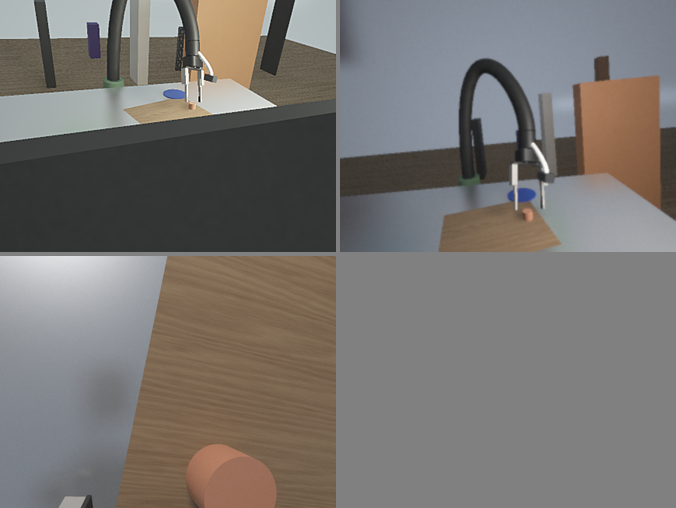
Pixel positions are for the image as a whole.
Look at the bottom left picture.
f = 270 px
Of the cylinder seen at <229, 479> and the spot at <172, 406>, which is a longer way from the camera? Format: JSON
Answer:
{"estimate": "spot at <172, 406>"}
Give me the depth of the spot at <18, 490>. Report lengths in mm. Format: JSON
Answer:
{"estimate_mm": 96}
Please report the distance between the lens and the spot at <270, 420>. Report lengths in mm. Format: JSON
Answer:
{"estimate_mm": 116}
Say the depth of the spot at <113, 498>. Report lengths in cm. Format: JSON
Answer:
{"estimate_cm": 10.2}
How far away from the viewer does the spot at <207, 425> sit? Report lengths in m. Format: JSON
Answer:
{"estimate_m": 0.110}
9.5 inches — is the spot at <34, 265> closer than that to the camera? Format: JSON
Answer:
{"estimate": true}
